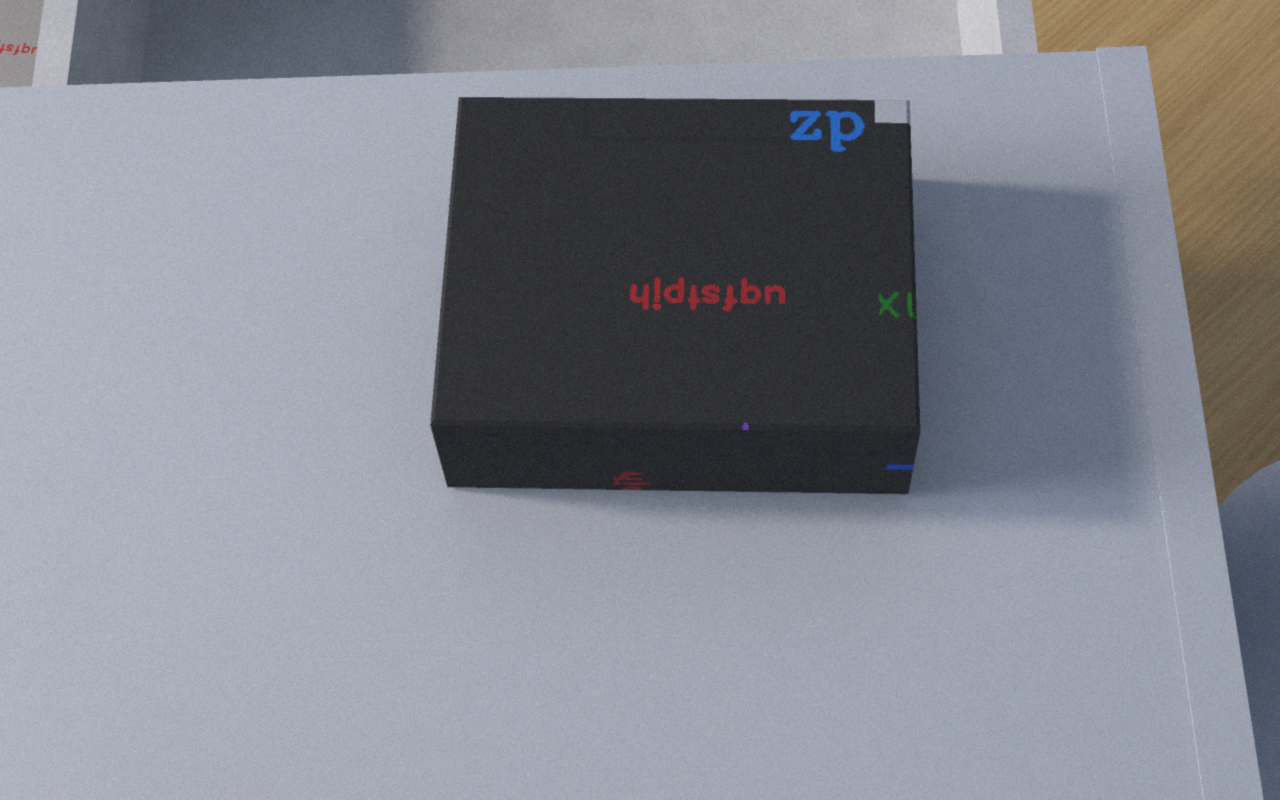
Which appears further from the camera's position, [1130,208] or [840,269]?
[1130,208]

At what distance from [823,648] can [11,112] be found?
0.681 feet

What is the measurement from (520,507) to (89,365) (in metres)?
0.093

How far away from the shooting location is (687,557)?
39.3cm

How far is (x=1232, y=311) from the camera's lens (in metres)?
0.798

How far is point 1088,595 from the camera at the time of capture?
38.7cm

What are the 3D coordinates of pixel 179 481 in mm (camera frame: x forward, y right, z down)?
(404, -89, 16)

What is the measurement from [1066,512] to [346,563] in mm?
136

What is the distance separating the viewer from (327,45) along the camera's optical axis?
0.548 meters

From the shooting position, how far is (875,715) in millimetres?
378

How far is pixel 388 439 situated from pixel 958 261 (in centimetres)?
11.9

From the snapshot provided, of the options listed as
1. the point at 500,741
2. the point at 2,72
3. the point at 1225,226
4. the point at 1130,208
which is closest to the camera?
the point at 500,741

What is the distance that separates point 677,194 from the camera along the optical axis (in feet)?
1.301

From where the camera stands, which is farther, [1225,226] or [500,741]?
[1225,226]

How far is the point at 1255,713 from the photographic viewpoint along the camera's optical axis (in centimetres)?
48.1

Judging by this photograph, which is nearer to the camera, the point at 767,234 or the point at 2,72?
the point at 767,234

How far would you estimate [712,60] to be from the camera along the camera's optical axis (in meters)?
0.542

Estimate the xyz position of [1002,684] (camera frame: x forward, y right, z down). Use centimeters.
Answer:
(38.0, 6.6, 5.2)

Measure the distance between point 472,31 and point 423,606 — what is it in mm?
208

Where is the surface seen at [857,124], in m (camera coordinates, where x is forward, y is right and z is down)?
(0.402, 0.042, -0.053)

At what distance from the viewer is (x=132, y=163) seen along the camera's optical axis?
0.438 meters

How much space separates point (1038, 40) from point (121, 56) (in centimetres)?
44.7

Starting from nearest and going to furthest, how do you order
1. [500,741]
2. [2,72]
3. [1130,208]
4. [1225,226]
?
[500,741] < [1130,208] < [2,72] < [1225,226]
